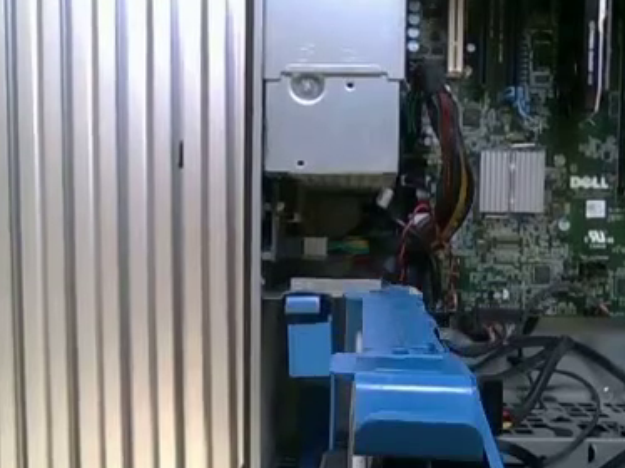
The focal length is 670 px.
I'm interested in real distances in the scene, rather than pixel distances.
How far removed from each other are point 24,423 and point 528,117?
0.420m

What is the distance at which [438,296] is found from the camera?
0.422 m

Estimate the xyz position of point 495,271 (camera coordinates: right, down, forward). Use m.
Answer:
(0.125, 0.026, 0.445)

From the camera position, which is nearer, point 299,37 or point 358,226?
point 299,37

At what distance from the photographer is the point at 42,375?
19.02 inches

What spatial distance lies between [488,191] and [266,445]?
0.221 metres

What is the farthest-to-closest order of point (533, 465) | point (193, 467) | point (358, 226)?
point (193, 467) → point (358, 226) → point (533, 465)

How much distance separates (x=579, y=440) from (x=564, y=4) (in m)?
0.280

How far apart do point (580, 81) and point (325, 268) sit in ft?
0.598

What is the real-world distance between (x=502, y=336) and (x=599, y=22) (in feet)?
0.666

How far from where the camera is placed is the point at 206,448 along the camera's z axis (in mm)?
478

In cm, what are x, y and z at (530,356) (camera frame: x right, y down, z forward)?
(15.1, 8.5, 44.7)

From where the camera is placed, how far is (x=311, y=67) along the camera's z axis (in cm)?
30.8

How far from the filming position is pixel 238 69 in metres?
0.484

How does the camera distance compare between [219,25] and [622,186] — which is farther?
[219,25]

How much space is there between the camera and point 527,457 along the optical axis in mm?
363

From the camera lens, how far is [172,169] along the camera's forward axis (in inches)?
19.04

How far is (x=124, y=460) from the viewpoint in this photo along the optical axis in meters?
0.479

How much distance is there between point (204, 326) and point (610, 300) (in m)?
0.286

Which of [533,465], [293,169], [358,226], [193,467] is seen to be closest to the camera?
[293,169]

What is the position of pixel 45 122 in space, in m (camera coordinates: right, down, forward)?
(-0.191, -0.079, 0.488)

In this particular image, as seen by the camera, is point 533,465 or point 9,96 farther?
point 9,96

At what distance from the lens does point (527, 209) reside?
0.438m
